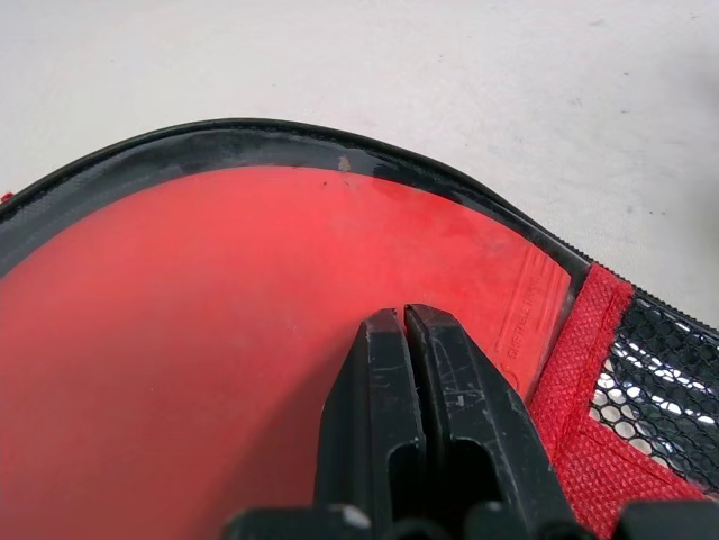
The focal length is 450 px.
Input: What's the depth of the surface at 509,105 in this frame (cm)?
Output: The surface at 509,105 sits 19.8 centimeters from the camera.
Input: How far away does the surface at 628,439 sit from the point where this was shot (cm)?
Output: The distance from the camera to the surface at 628,439 is 9.5 centimeters.
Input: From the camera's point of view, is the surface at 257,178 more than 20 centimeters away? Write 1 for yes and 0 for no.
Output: 0
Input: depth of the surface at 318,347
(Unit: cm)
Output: The surface at 318,347 has a depth from the camera of 10.5 centimeters.
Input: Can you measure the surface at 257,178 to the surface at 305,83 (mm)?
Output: The real-world distance between the surface at 257,178 and the surface at 305,83 is approximately 100 millimeters.
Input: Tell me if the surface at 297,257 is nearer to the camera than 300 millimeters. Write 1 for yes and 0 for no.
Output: 1
